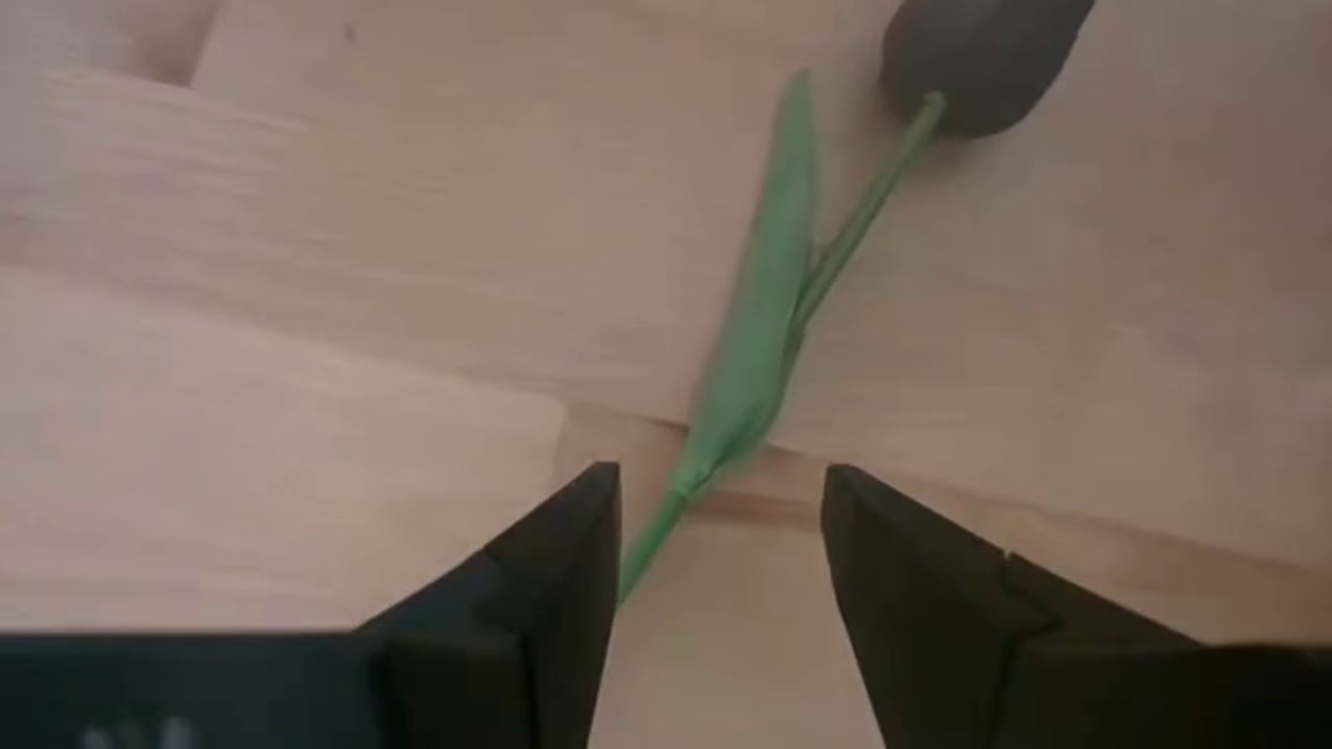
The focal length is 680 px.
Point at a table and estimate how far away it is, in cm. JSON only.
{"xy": [313, 313], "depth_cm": 14.2}
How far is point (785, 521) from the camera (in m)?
0.147
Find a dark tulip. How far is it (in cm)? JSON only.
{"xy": [972, 48], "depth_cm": 13.4}
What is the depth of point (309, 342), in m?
0.141
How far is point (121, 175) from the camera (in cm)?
14.1
